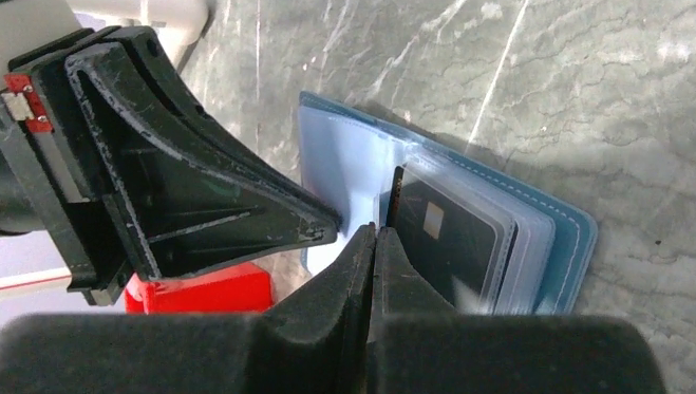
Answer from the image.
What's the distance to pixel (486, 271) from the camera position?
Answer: Around 5.2 in.
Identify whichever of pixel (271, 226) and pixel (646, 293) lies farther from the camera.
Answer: Pixel (271, 226).
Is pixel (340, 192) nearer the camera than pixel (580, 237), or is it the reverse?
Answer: Pixel (580, 237).
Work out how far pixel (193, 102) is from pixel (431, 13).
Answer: Around 4.3 in.
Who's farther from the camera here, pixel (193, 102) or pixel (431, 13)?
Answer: Pixel (193, 102).
